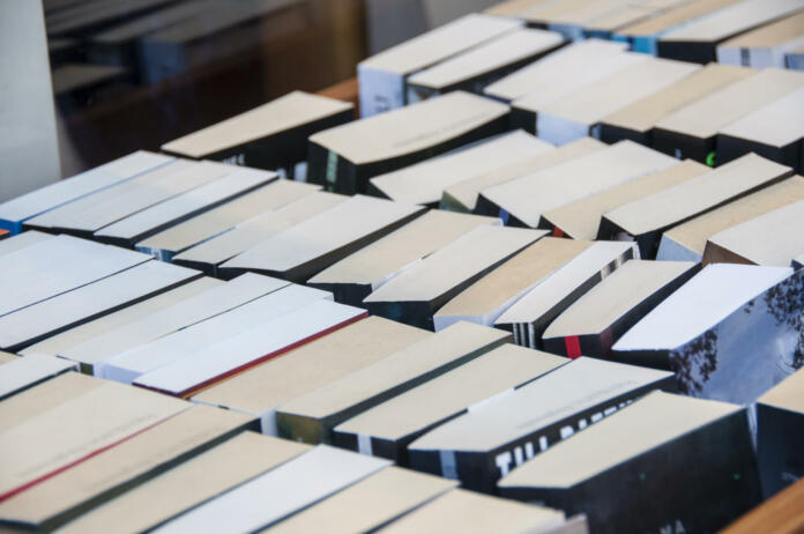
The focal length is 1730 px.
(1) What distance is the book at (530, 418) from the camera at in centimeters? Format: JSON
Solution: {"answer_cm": 69.0}
